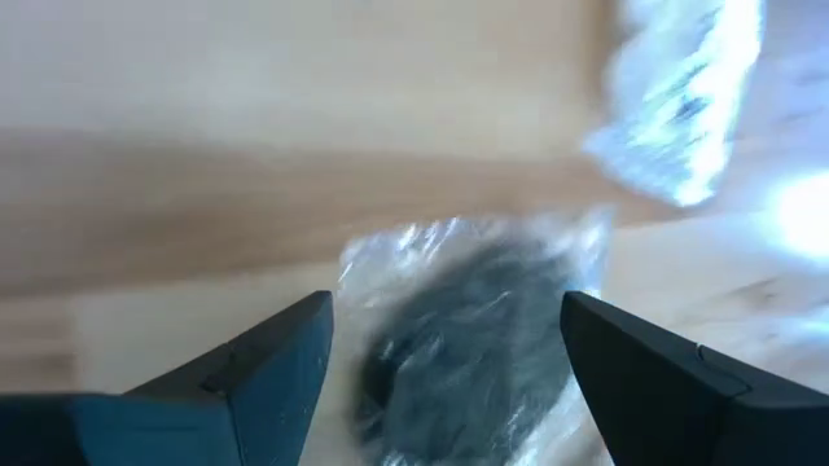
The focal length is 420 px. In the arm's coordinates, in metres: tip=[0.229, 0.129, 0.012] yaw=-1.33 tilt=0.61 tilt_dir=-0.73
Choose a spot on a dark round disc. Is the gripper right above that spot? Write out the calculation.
Dark round disc: pixel (474, 330)
Where the gripper would land: (411, 297)
Gap right in the image ≈ 0.026 m
Gap up in the image ≈ -0.013 m
Image right, in the arm's axes = (cos(yaw), sin(yaw)) = (cos(-1.33), sin(-1.33)) = (0.238, -0.971)
Image up, in the arm's axes = (-sin(yaw), cos(yaw)) = (0.971, 0.238)
Move = gap right × image right + gap up × image up = 0.026 × (0.238, -0.971) + (-0.013) × (0.971, 0.238) = (-0.006, -0.028) m
Goal = tip + move = (0.229, 0.129) + (-0.006, -0.028) = (0.223, 0.101) m
Length of the move = √((-0.006)² + (-0.028)²) = 0.029 m
Lined up (within 0.02 m)? 0.029 ≥ 0.02, so no
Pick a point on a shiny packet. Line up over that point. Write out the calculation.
Shiny packet: pixel (687, 96)
Where the gripper would land: (411, 297)
Gap right in the image ≈ 0.104 m
Gap up in the image ≈ 0.071 m
Image right, in the arm's axes = (cos(yaw), sin(yaw)) = (cos(-1.33), sin(-1.33)) = (0.238, -0.971)
Image up, in the arm's axes = (-sin(yaw), cos(yaw)) = (0.971, 0.238)
Move = gap right × image right + gap up × image up = 0.104 × (0.238, -0.971) + 0.071 × (0.971, 0.238) = (0.094, -0.084) m
Goal = tip + move = (0.229, 0.129) + (0.094, -0.084) = (0.323, 0.045) m
Length of the move = √(0.094² + (-0.084)²) = 0.126 m
Lined up before the move (within 0.02 m)? 0.126 ≥ 0.02, so no
